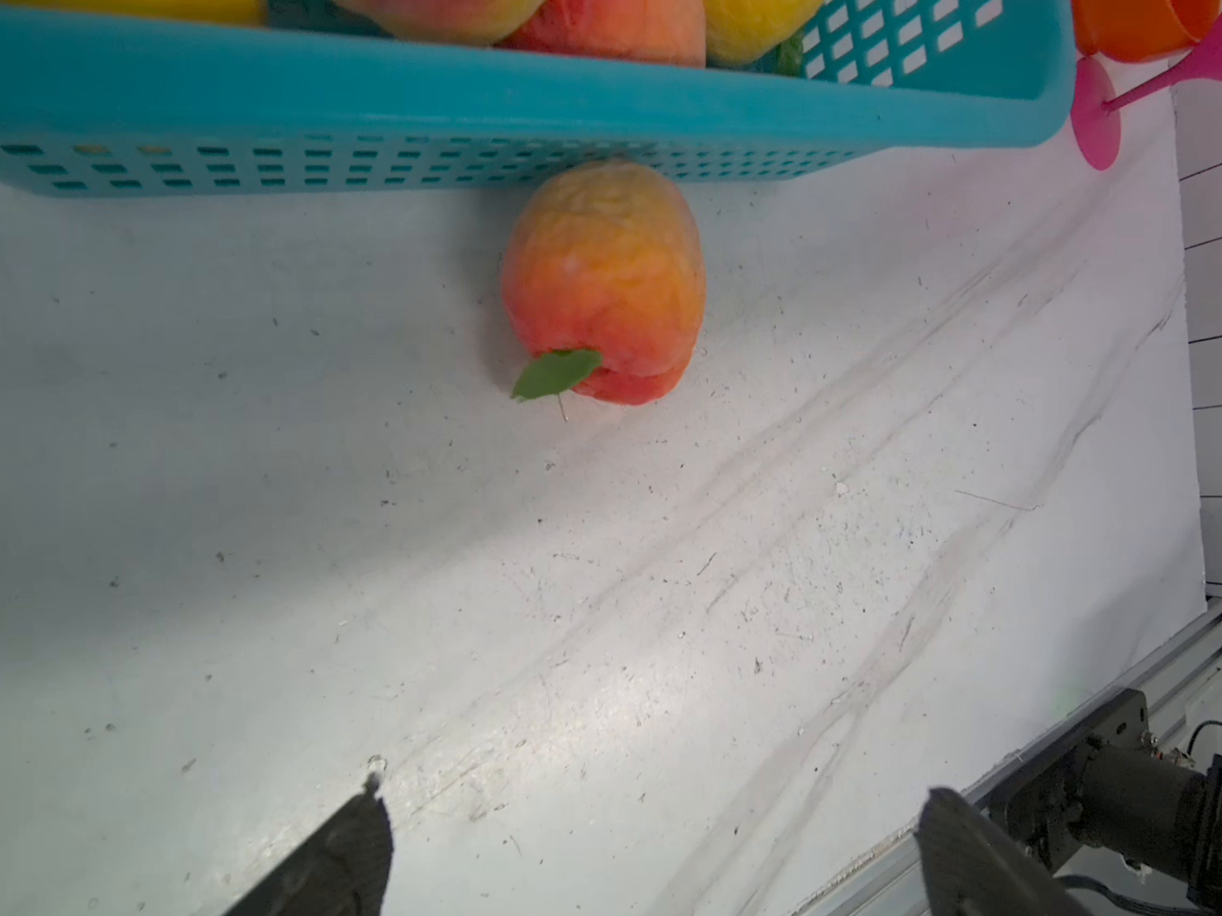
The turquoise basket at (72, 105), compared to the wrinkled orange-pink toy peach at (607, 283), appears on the left side in the image.
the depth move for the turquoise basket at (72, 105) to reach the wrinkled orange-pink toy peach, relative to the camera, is farther
